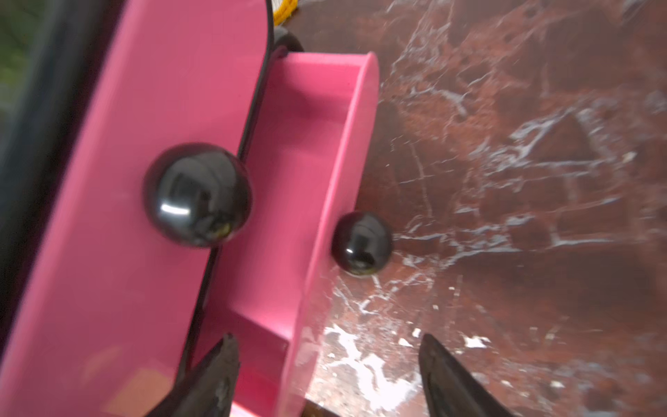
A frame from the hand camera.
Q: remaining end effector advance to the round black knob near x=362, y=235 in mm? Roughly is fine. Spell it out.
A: Twenty-eight millimetres
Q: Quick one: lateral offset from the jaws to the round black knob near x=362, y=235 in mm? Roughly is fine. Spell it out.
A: Sixteen millimetres to the right
